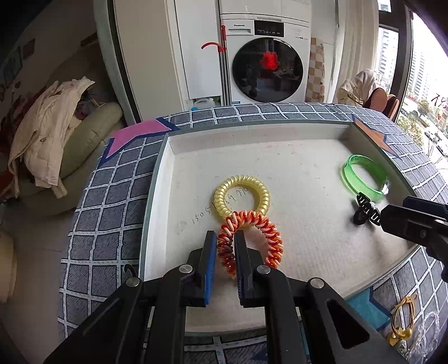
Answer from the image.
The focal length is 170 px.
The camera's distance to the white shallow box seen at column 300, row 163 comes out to 19.6cm.
